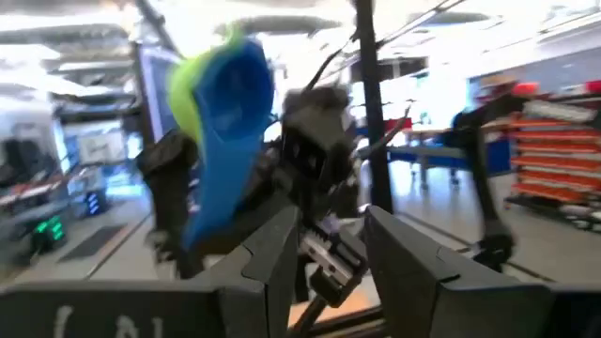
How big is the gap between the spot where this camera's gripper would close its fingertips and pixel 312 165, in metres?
0.127

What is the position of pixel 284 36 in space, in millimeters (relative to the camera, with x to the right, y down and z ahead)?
(-288, -2062, 4601)

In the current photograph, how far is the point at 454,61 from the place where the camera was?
487.4 centimetres

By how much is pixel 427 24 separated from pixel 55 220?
6.255 m

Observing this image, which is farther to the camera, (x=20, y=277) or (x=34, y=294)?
(x=20, y=277)

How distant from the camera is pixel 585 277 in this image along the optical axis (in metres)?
2.203

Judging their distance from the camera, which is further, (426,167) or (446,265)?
(426,167)

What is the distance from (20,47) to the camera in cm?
412.2

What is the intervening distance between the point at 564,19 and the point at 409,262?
581.9 cm

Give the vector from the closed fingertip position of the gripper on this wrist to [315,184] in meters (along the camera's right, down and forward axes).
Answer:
(0.000, -0.009, 0.128)

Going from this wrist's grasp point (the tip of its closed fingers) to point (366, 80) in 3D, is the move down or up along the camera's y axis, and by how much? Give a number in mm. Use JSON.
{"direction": "up", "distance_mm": 166}

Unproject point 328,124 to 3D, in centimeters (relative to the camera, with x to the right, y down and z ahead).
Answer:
(1.9, -3.6, 22.9)

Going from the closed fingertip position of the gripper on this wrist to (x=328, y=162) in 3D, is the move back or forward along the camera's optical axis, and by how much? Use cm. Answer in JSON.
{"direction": "forward", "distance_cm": 11.5}

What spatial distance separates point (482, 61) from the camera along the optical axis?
4760 millimetres

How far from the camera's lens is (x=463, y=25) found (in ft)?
15.526

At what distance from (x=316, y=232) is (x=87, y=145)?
617.7 cm

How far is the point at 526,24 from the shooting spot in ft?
14.440

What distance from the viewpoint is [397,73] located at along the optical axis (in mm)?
5095

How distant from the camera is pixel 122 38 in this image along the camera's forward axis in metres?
4.256

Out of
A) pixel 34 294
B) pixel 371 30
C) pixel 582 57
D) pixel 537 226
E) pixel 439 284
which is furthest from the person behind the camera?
pixel 582 57

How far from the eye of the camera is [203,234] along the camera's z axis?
0.634 ft

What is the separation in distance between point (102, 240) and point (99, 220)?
4.191 ft

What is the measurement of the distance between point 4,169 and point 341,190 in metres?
5.864

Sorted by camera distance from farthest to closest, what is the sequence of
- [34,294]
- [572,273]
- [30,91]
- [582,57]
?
[30,91] → [582,57] → [572,273] → [34,294]

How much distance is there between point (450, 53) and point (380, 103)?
5.239 metres

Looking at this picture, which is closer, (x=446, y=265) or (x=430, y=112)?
(x=446, y=265)

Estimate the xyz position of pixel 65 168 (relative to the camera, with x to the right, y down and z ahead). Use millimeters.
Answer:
(-3961, -60, 5015)
